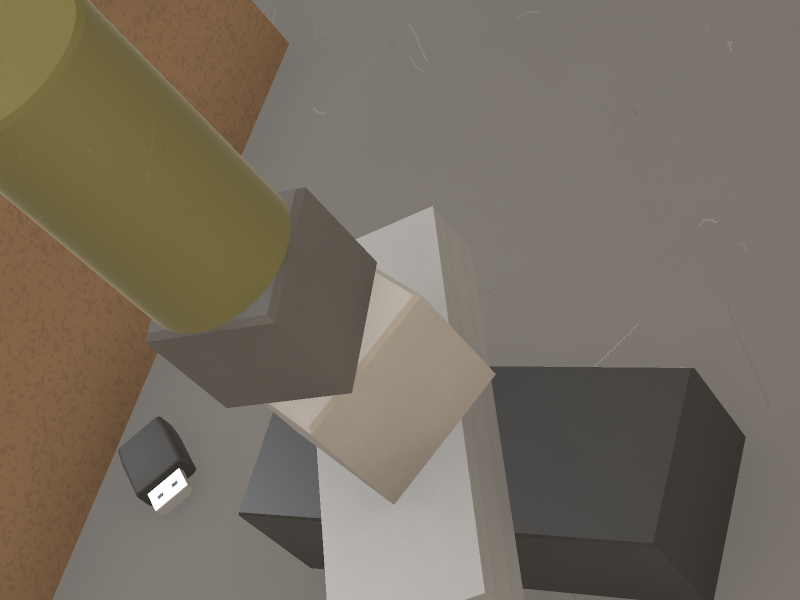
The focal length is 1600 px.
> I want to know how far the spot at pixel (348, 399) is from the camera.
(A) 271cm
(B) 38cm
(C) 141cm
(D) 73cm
(B)
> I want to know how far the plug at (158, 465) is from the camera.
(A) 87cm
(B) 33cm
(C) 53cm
(C)
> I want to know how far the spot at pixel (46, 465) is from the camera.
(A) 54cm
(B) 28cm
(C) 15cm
(A)
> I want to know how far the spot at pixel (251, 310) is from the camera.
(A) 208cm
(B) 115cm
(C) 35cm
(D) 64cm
(C)
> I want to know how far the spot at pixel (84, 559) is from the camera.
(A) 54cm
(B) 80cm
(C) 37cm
(A)
